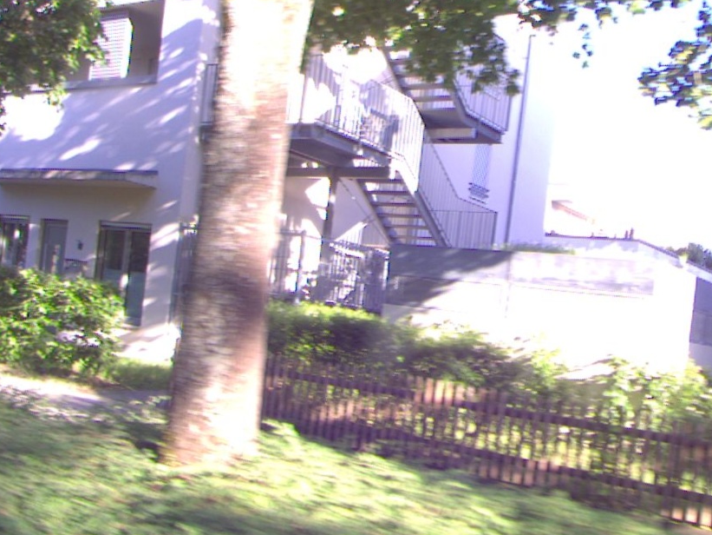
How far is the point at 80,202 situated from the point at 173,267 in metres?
3.30

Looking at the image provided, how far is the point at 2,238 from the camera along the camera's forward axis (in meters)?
21.1

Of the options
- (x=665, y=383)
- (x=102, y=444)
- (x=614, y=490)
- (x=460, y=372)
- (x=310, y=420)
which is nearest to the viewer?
(x=102, y=444)

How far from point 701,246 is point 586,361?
1652 inches

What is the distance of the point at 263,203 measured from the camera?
4594mm

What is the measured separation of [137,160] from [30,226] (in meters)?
3.71

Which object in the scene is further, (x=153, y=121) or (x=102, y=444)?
(x=153, y=121)

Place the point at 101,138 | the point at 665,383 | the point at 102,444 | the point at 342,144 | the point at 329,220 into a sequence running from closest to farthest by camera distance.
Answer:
the point at 102,444
the point at 665,383
the point at 342,144
the point at 329,220
the point at 101,138

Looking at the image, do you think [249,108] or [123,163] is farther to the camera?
[123,163]

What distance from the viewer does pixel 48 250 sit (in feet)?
65.1

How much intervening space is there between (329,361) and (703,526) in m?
4.48

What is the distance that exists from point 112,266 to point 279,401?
10.4 metres

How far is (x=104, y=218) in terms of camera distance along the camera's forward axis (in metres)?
18.4

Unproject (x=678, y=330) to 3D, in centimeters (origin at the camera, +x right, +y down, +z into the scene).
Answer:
(450, 82, 1144)

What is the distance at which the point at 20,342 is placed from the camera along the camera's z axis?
44.5ft

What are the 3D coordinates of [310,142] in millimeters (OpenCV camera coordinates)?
(-782, -2226, 16756)

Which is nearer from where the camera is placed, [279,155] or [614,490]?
[279,155]

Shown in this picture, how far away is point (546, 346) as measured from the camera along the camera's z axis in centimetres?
1155

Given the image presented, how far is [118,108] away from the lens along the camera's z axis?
60.8ft

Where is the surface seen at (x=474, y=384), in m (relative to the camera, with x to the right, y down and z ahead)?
(1.17, 1.10, 8.30)

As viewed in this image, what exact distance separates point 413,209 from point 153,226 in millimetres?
5620

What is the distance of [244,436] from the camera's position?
4519 mm

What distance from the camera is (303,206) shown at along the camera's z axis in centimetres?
1936
